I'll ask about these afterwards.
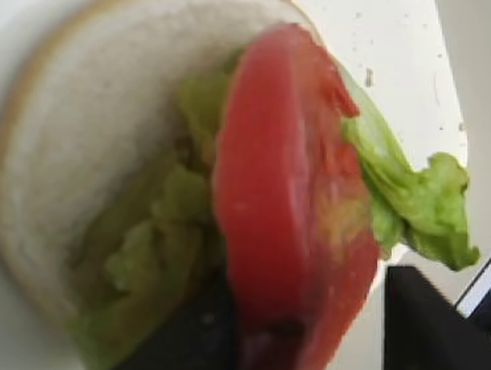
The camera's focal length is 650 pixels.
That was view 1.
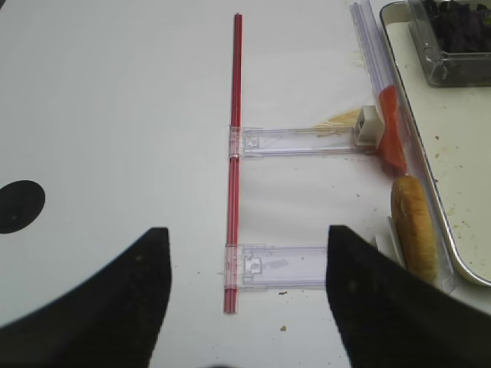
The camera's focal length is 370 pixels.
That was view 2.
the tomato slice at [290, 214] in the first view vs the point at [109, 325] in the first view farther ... point at [109, 325] in the first view
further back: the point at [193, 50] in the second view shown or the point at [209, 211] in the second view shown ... point at [193, 50] in the second view shown
